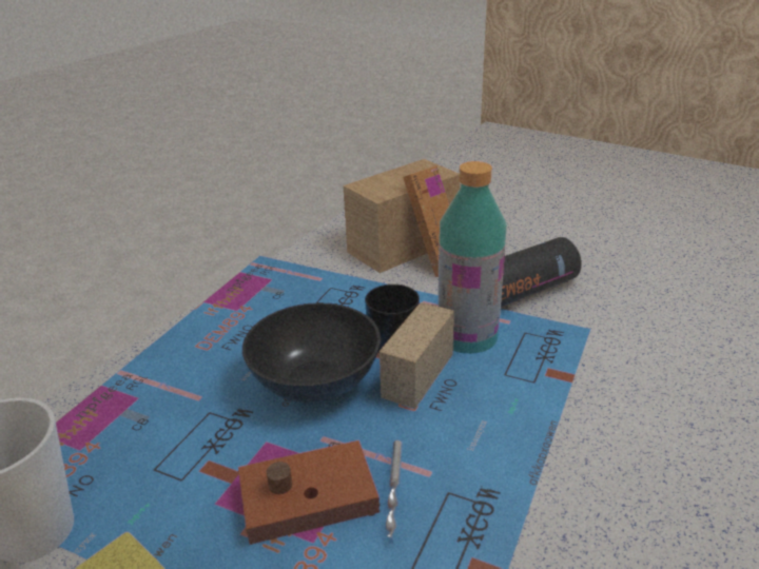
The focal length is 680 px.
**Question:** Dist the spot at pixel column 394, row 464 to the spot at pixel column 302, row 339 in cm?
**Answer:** 19

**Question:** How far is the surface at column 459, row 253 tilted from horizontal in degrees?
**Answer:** 90

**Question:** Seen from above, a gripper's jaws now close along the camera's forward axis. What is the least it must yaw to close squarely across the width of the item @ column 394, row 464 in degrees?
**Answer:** 86

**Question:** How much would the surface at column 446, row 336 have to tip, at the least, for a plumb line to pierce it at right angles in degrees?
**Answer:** 90

